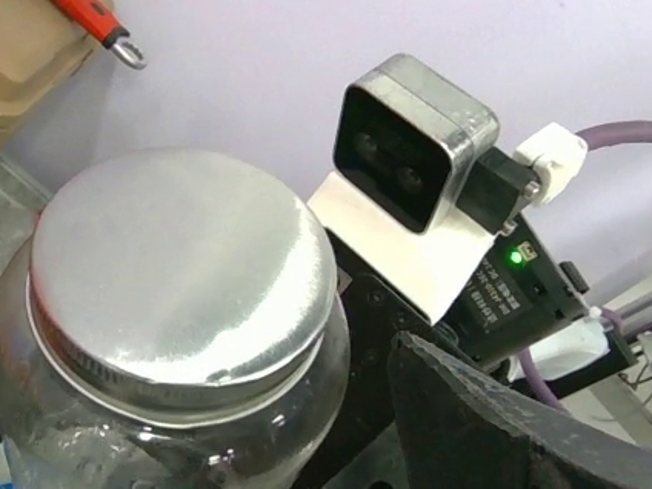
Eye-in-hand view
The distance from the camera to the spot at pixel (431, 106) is 20.0 cm.
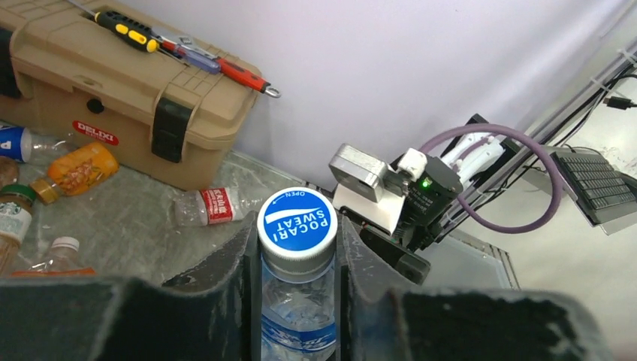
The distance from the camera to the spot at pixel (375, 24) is 61.1 cm.
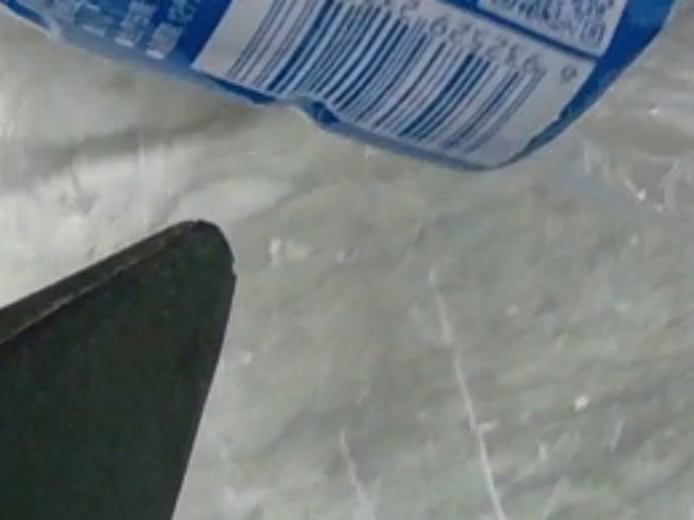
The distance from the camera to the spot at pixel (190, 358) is 14.8 cm.
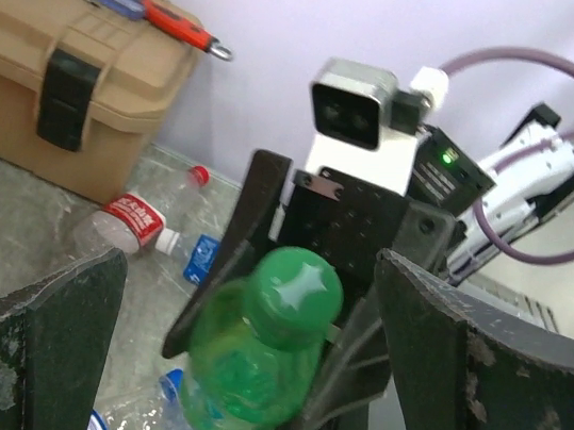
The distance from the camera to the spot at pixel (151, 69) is 48.2 cm.
